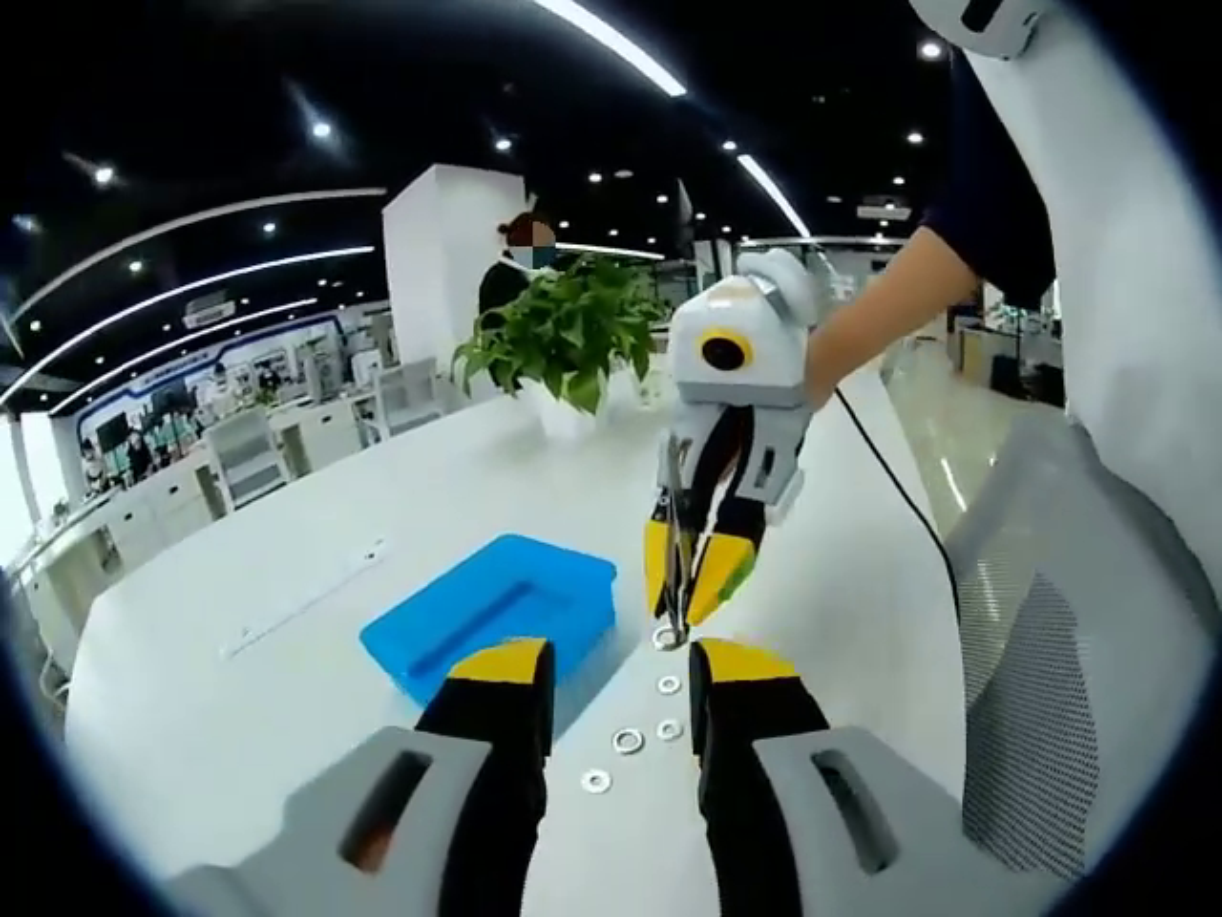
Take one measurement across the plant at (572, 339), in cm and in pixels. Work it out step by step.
Real span: about 33.5 cm
Edge pixels: (508, 390), (648, 281)
Apparent span = sqrt((648 - 508)^2 + (390 - 281)^2) = 177 px
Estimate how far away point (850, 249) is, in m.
4.44
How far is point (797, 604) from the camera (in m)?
0.28
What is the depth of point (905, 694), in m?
0.18
